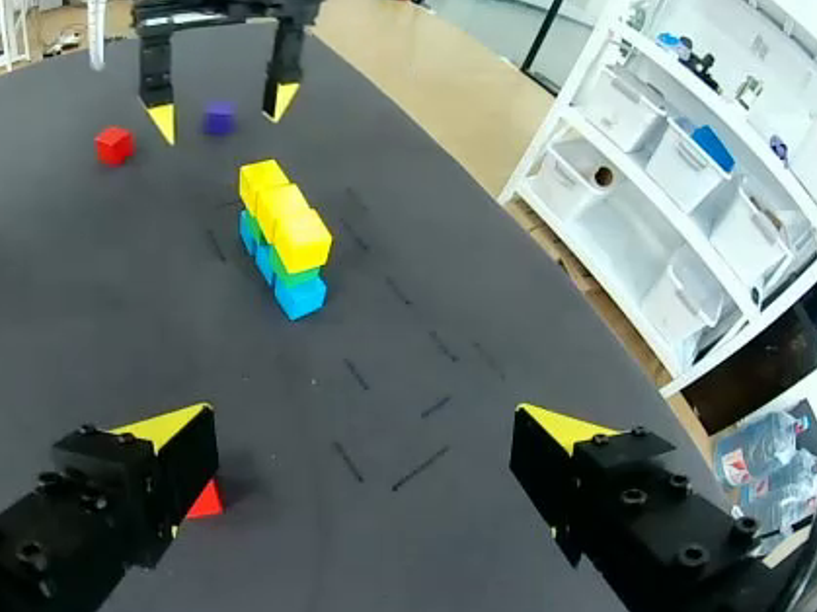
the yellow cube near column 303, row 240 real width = 1.5 inches
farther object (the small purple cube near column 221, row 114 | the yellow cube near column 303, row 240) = the small purple cube
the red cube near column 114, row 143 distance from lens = 14.4 inches
